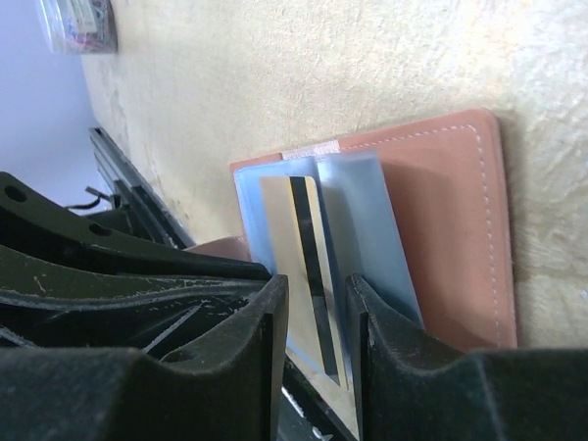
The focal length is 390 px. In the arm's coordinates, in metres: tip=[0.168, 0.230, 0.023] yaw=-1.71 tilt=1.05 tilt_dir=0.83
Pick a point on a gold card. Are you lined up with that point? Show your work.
Gold card: at (279, 225)
Spot straight below the gripper: (320, 280)
Gap right in the image ≈ -0.029 m
Gap up in the image ≈ 0.014 m
Image right, in the arm's axes = (cos(yaw), sin(yaw)) = (cos(-1.71), sin(-1.71)) = (-0.139, -0.990)
Image up, in the arm's axes = (-sin(yaw), cos(yaw)) = (0.990, -0.139)
Move = gap right × image right + gap up × image up = -0.029 × (-0.139, -0.990) + 0.014 × (0.990, -0.139) = (0.018, 0.027) m
Goal = tip + move = (0.168, 0.230) + (0.018, 0.027) = (0.186, 0.257) m
Distance to move = √(0.018² + 0.027²) = 0.032 m
Lined up (within 0.02 m)? 0.032 ≥ 0.02, so no
